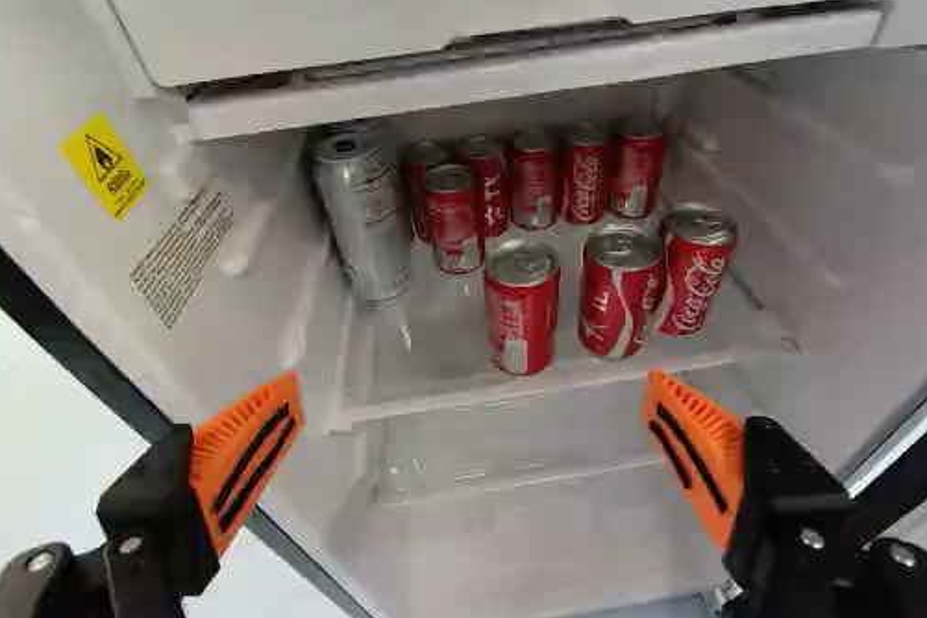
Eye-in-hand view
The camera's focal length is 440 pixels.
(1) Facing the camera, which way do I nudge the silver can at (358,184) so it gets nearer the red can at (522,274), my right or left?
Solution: left
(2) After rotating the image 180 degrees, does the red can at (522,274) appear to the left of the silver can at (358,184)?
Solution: yes
